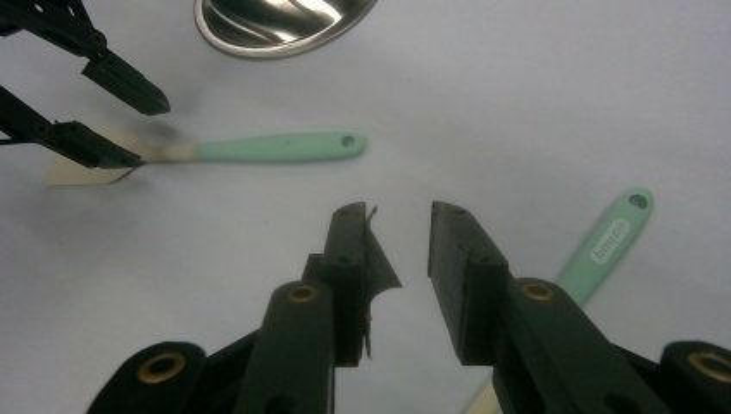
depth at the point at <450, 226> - 8.9 cm.
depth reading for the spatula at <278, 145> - 22.7 cm.
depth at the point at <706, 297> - 16.1 cm.
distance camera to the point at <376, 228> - 20.2 cm.
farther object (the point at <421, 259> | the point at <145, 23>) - The point at <145, 23>.
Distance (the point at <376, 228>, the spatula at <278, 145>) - 8.0 cm.
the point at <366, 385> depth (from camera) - 17.6 cm.
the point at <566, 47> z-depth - 22.2 cm.
